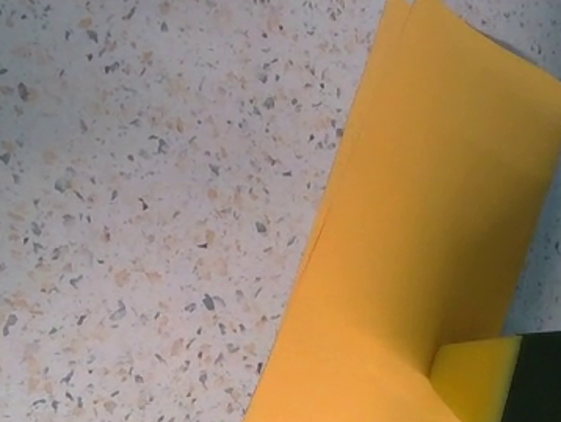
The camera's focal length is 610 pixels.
camera to pixel (10, 129) distance pls
Report lengths in meters. Digits only.

0.13

Tell me whether pixel (151, 91) is closer to the camera than pixel (365, 152).

yep

Which is farther from the spot the photo was taken from, pixel (251, 240) or pixel (124, 267)?

pixel (251, 240)

Along the viewing direction, how far away is pixel (542, 206) (meters)? Digits only.

0.28

